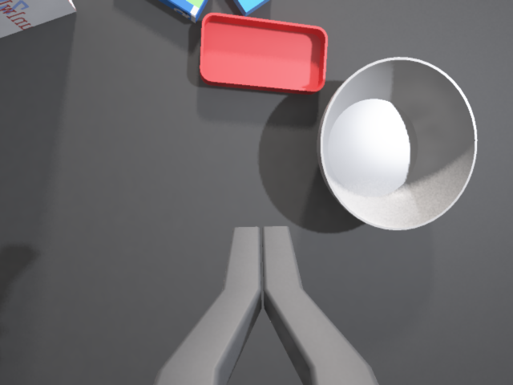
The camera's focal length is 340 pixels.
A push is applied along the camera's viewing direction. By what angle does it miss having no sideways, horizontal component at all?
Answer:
11 deg.
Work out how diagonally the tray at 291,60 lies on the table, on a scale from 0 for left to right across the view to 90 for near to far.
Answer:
3 deg.
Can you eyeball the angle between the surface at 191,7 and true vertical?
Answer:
89 deg.
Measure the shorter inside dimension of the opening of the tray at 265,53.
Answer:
4.5 cm.
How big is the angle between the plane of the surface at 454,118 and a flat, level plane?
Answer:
71 deg.
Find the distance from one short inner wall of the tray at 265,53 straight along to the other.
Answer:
9.2 cm.
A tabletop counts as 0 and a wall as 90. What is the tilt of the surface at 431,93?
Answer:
65 deg.
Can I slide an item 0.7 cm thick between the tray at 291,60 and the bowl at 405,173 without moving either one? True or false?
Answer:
True.
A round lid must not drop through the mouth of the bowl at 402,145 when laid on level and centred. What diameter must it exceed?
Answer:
11.9 cm.
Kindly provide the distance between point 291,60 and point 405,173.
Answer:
13.4 cm.
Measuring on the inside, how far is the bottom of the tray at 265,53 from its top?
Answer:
1.0 cm.
